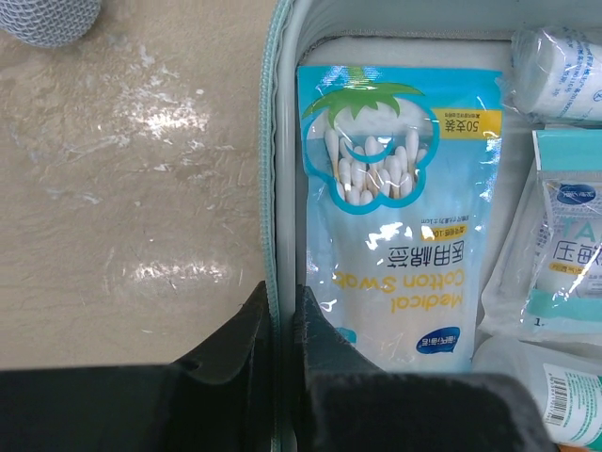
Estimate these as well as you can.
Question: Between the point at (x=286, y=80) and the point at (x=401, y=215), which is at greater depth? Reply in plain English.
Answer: I'd go with the point at (x=401, y=215).

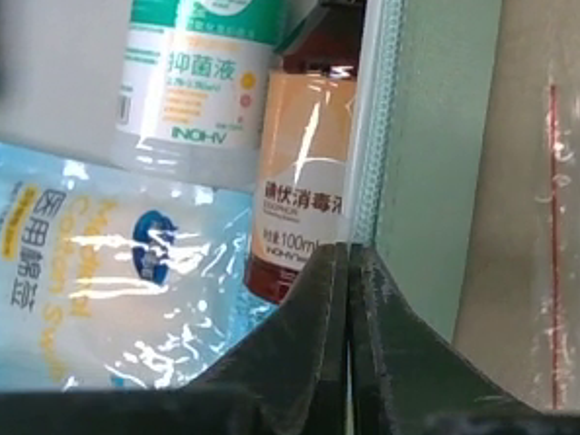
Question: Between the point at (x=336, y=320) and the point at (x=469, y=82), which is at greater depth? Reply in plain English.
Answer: I'd go with the point at (x=469, y=82).

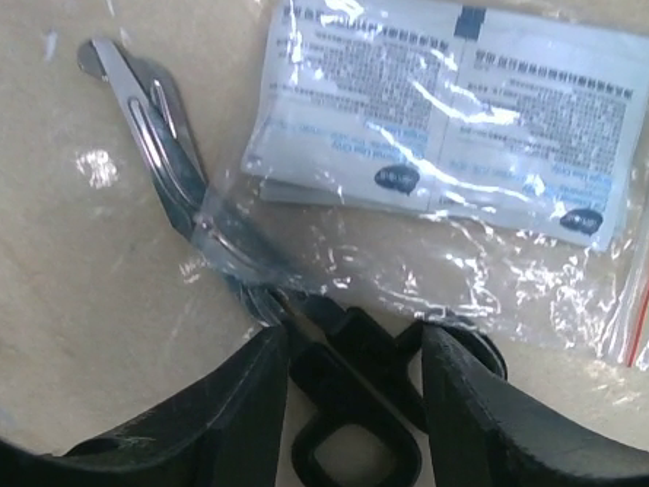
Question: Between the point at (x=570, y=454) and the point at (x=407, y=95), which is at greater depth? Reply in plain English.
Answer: I'd go with the point at (x=407, y=95).

